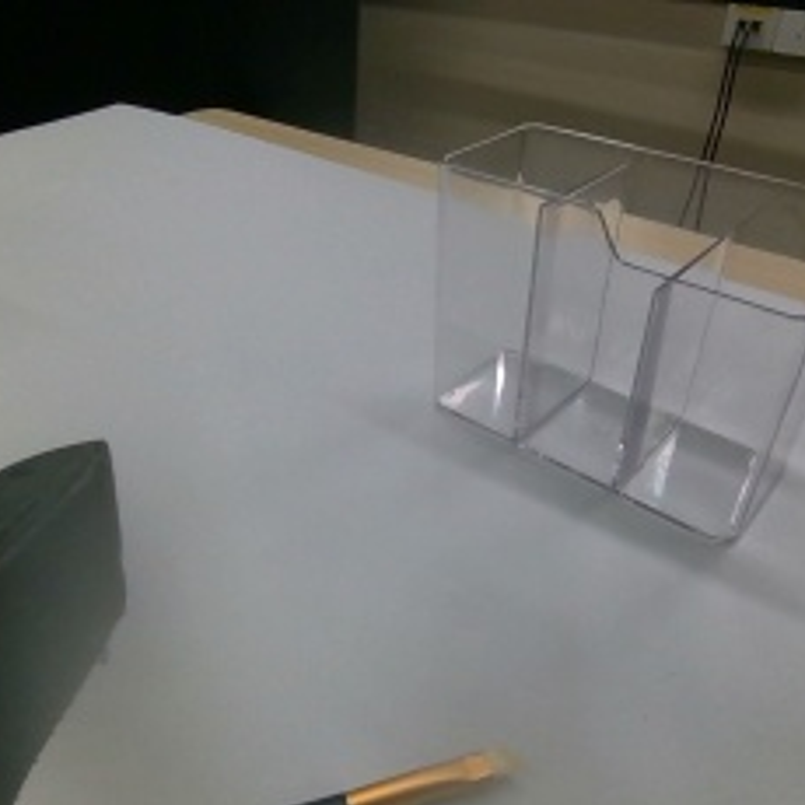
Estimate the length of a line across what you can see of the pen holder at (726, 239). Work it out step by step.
Physical size ≈ 11.3 cm
Edge pixels: (555, 460), (676, 158)
Size in pixels = √((676 − 555)² + (460 − 158)²) = 325 px
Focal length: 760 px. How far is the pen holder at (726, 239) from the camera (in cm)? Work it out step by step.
Depth = focal length × physical size ÷ size in pixels = 760 × 11.3 ÷ 325 = 26.4 cm
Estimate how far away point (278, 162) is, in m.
0.557
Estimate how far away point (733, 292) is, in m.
0.260
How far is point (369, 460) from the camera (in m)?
0.283
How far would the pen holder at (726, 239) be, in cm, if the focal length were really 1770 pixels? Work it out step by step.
Depth = focal length × physical size ÷ size in pixels = 1770 × 11.3 ÷ 325 = 61.5 cm
